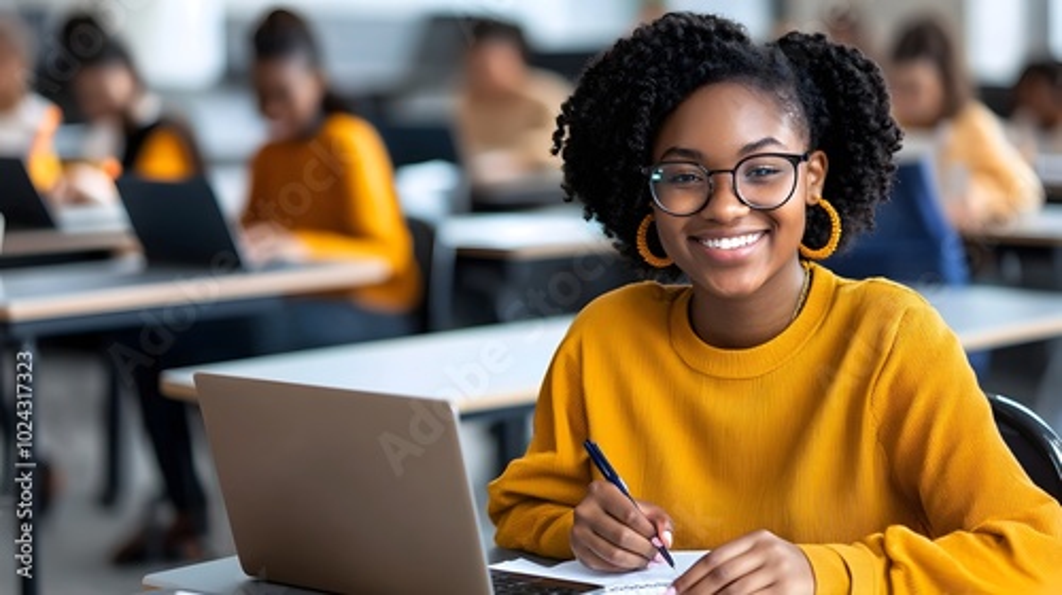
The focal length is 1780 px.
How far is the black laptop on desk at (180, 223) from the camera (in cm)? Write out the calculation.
Edges: (117, 181), (244, 267)
Physical size ~ 31.2 cm
Apparent size = sqrt((244 - 117)**2 + (267 - 181)**2) = 153 px
Depth = focal length * physical size / apparent size = 1780 * 31.2 / 153 = 363.0 cm
